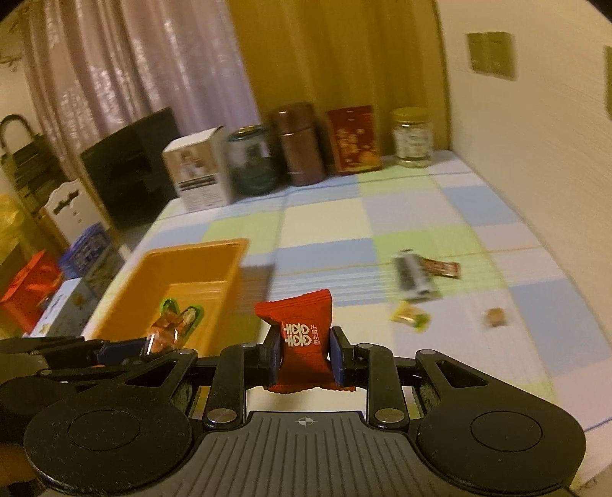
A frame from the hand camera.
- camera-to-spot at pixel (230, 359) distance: 8.6 centimetres
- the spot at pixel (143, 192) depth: 88.4 centimetres
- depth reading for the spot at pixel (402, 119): 58.2 centimetres
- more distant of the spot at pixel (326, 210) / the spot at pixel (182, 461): The spot at pixel (326, 210)
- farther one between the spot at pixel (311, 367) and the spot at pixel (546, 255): The spot at pixel (546, 255)
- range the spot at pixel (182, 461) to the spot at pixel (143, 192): 105.0 centimetres
